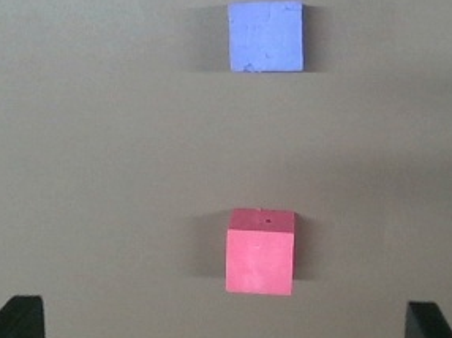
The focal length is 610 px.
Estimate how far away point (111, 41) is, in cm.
58.4
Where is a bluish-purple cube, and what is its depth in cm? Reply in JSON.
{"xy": [266, 37], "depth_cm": 51.8}
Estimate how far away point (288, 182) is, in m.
0.60
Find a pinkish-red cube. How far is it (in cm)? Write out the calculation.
Pixel: (259, 251)
Endpoints: (260, 209), (260, 294)
Size in the image = 294 − 209 = 85 px
Physical size ≈ 7.9 cm
Depth = focal length × physical size / size in the image = 610 × 7.9 / 85 = 56.7 cm
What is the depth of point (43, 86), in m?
0.59
